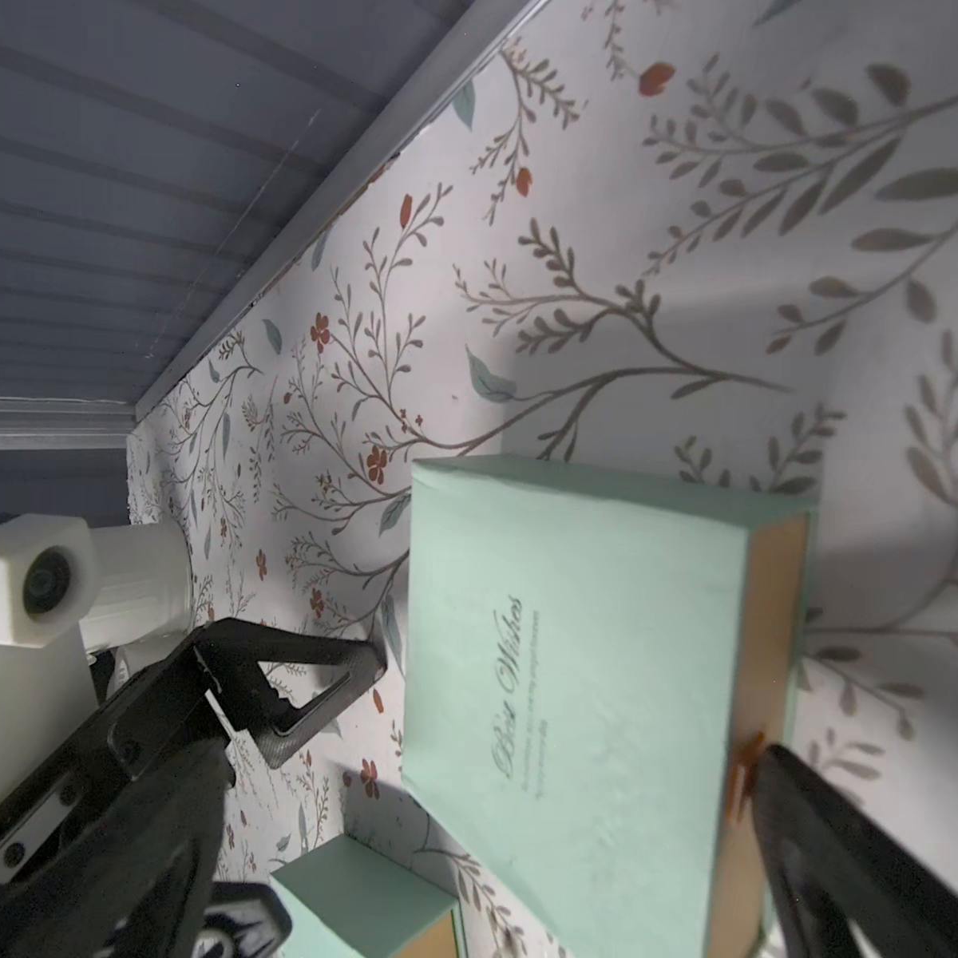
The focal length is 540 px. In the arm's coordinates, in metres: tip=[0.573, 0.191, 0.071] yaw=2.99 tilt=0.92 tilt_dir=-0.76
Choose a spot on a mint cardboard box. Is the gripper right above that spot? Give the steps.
Mint cardboard box: at (608, 593)
Going straight down, the gripper lands at: (558, 744)
Error right in the image: about 0.013 m
Error up in the image: about 0.030 m
Image right, in the arm's axes = (cos(yaw), sin(yaw)) = (cos(2.99), sin(2.99)) = (-0.989, 0.151)
Image up, in the arm's axes = (-sin(yaw), cos(yaw)) = (-0.151, -0.989)
Move = error right * image right + error up * image up = 0.013 * (-0.989, 0.151) + 0.030 * (-0.151, -0.989) = (-0.017, -0.028) m
Target = tip + move = (0.573, 0.191) + (-0.017, -0.028) = (0.556, 0.163) m
Distance to move = sqrt((-0.017)^2 + (-0.028)^2) = 0.033 m
Lined up (within 0.02 m)? 0.033 >= 0.02, so no
